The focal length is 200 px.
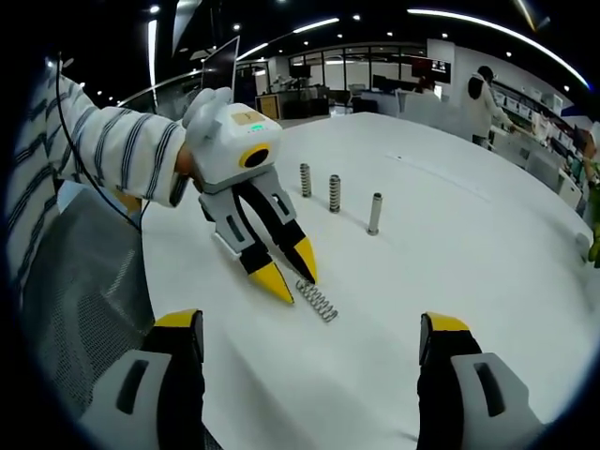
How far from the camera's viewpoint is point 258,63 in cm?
422.1

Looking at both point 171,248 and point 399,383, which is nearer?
point 399,383

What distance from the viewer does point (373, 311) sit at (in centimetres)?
17.7

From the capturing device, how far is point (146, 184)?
17.9 cm

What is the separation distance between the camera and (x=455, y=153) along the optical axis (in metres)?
0.51

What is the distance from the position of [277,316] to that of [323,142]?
0.51 m

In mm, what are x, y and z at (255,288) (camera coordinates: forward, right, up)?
(209, -58, -65)

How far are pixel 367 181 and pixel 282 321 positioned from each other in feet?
0.96

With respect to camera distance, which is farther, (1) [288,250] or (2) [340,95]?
(2) [340,95]

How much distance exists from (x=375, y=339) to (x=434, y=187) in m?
0.33

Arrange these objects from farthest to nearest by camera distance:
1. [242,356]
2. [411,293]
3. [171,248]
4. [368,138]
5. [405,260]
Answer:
[368,138], [171,248], [405,260], [411,293], [242,356]

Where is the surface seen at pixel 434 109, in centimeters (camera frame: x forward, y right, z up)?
(82.9, 74.1, 70.4)

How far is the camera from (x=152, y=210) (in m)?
0.37

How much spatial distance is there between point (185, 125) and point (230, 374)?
21.7cm

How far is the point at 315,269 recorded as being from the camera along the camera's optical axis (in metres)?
0.20

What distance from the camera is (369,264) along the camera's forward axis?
22.1 cm

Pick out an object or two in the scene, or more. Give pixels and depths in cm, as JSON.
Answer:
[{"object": "bare pin", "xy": [375, 213], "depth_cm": 23.5}]

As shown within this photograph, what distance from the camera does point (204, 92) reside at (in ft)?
0.36
